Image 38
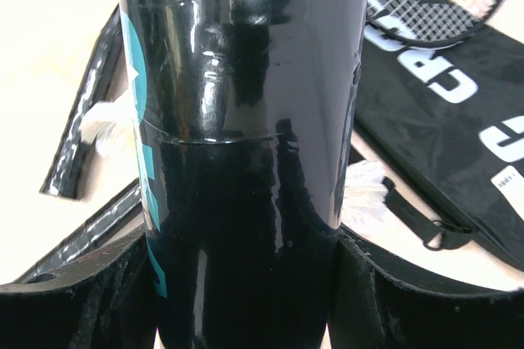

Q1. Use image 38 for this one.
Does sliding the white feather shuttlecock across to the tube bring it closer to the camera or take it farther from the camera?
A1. closer

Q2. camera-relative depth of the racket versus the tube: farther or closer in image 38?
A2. farther

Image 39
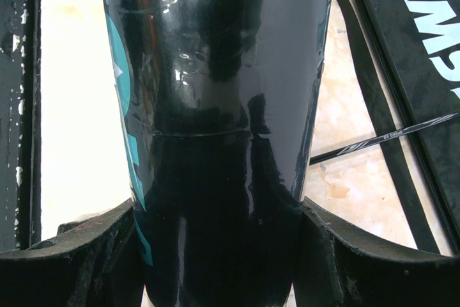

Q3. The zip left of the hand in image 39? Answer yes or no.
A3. no

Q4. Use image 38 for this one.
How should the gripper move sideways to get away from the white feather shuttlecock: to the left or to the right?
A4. right

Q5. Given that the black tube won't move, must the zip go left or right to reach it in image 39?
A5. left

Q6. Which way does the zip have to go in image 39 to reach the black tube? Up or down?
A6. up

